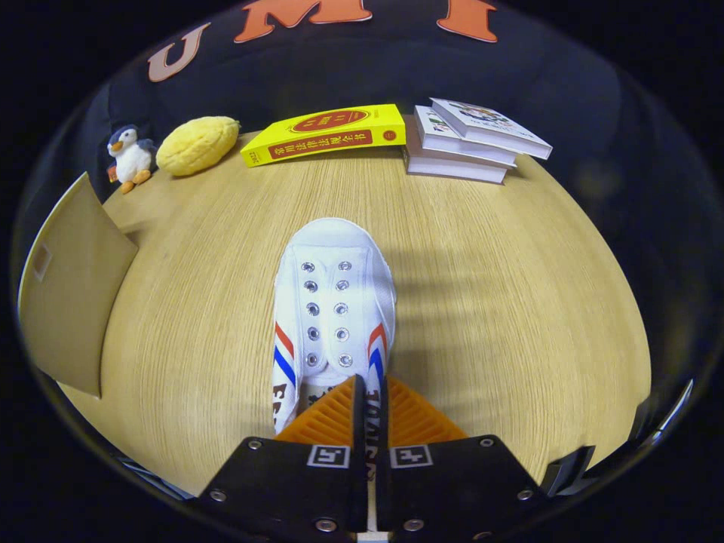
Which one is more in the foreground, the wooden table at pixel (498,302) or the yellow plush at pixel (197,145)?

The wooden table

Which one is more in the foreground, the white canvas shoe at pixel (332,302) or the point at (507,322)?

The white canvas shoe at pixel (332,302)

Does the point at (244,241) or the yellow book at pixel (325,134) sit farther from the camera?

The yellow book at pixel (325,134)

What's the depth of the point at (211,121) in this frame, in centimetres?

About 31 cm

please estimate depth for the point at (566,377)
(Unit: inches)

About 5 in

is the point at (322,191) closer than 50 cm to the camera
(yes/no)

Yes

